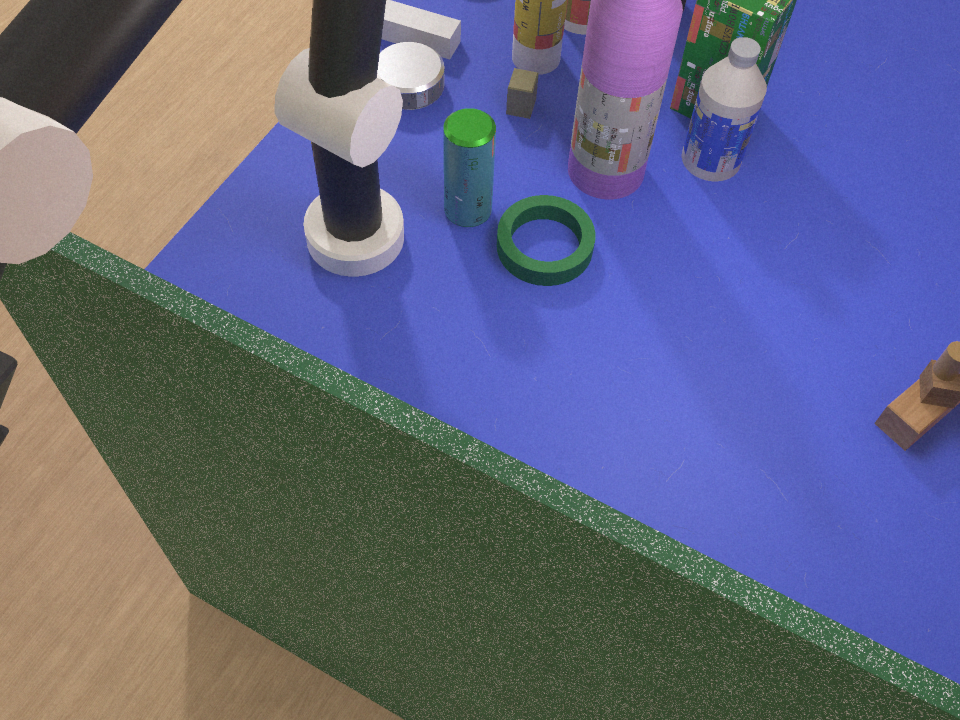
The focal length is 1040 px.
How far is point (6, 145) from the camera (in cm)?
51.8
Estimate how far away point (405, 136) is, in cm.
121.6
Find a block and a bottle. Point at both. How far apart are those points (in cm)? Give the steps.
Block: at (938, 388), depth ≈ 97.6 cm
Bottle: at (725, 113), depth ≈ 110.2 cm
Gap across the image ≈ 33.3 cm
Depth gap = 110.2 − 97.6 = 12.6 cm
Total distance = √(gap across the image² + depth gap²) = √(33.3² + 12.6²) = 35.6 cm
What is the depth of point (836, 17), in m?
1.340
